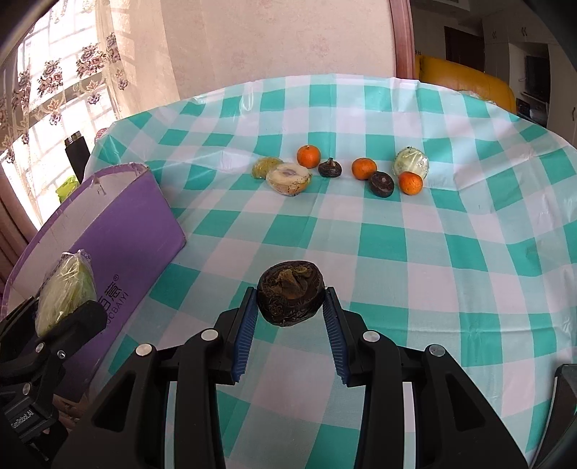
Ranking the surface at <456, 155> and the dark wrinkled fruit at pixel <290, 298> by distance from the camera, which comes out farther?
The surface at <456, 155>.
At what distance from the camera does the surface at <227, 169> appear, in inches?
~16.6 inches.
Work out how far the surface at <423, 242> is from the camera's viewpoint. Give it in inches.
~9.2 inches.
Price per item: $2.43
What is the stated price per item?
$2.43 per item.
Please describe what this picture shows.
The picture shows a robotic gripper holding a dark, round, wrinkled item above a table covered with a checked cloth, with several fruit-like items towards the far side and a purple container on the left.
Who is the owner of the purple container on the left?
The photo cannot show that.
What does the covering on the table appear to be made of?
It appears to be made of fabric.
